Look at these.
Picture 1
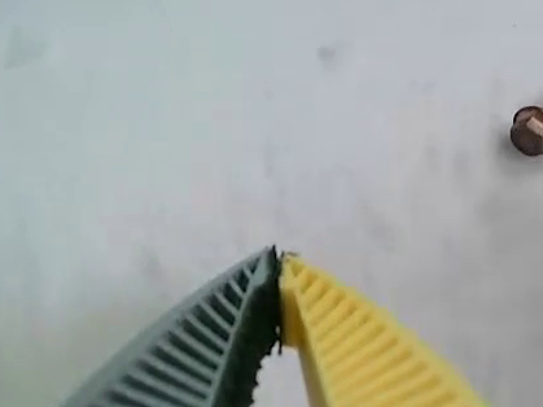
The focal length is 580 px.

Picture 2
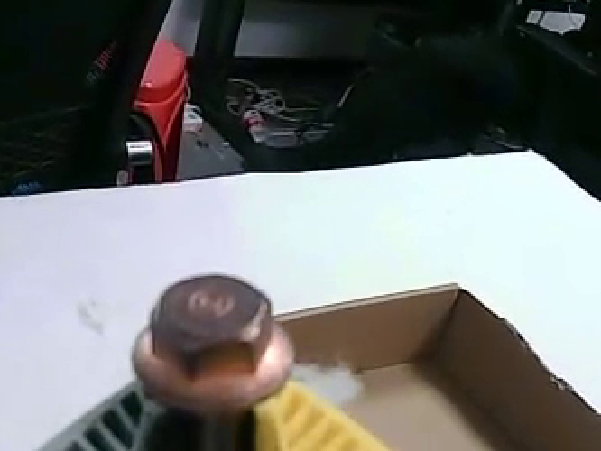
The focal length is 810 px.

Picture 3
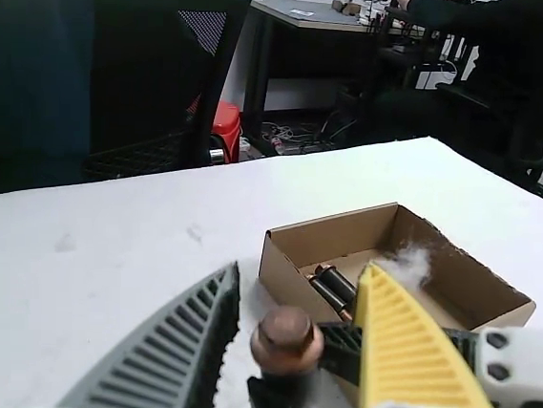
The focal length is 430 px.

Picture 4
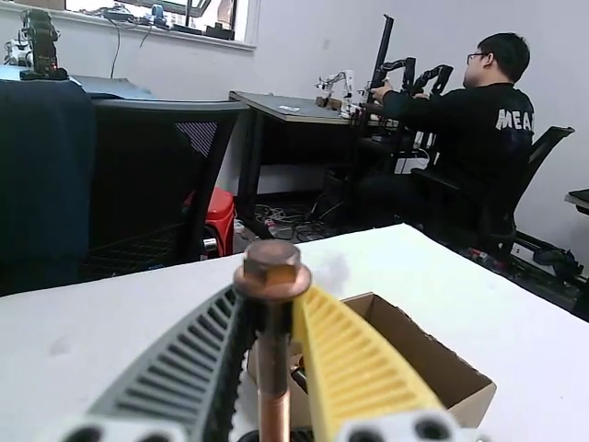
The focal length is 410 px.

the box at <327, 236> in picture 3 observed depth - 381mm.
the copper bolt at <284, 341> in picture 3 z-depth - 121mm.
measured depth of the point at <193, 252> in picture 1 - 216mm.
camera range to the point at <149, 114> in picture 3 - 662mm.
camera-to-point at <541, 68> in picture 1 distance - 232mm.
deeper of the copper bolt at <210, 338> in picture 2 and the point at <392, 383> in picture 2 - The point at <392, 383> in picture 2.
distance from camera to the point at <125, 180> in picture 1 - 236mm.
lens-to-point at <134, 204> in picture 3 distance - 438mm.
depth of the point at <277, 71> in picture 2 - 2729mm.
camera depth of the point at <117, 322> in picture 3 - 311mm.
